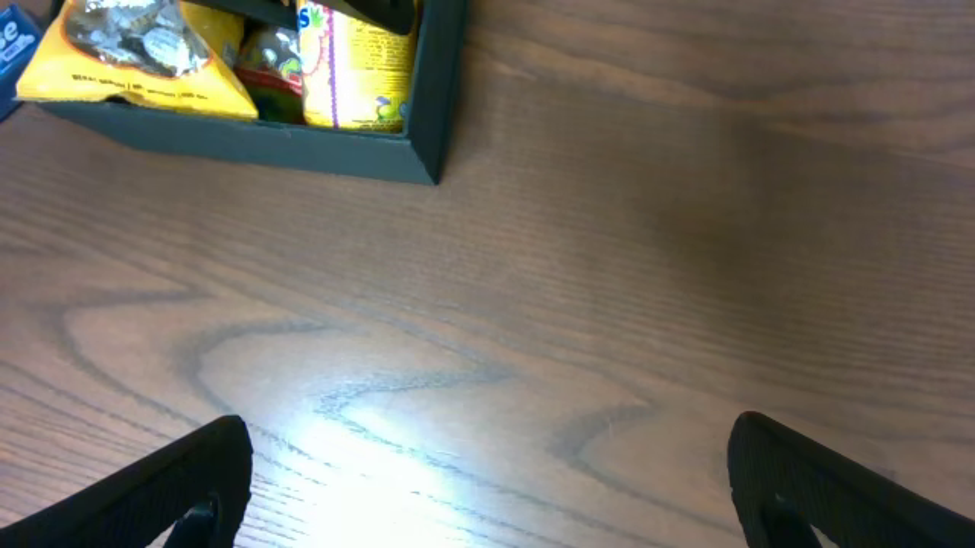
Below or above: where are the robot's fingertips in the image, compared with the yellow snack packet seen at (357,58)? Below.
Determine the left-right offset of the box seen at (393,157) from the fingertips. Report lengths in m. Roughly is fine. Left by 0.05 metres.
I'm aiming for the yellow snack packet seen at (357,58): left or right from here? Left.
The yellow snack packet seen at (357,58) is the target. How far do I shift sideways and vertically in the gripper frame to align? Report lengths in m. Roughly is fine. Left by 0.06 metres; up by 0.07 metres.
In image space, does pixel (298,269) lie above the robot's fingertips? Yes.
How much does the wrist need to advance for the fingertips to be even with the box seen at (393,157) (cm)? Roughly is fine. 18 centimetres.
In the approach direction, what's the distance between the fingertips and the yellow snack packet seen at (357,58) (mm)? 174 millimetres.
